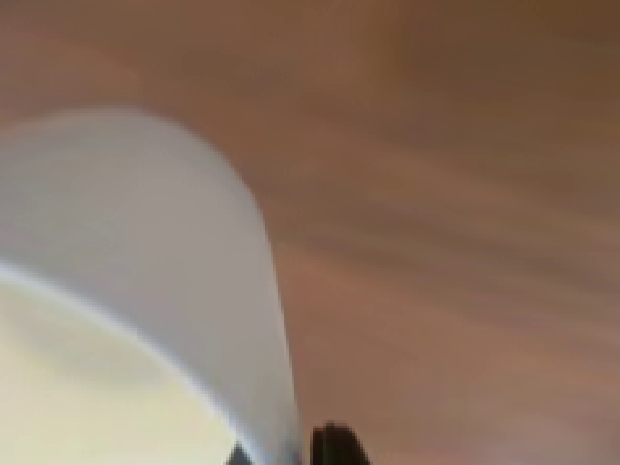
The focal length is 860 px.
sensor-to-point (432, 437) distance:
10.1 inches
distance camera to point (403, 245):
9.6 inches
point (285, 264) distance from lens:
9.7 inches
depth of point (555, 243):
9.5 inches
point (316, 224) range from camera:
9.6 inches
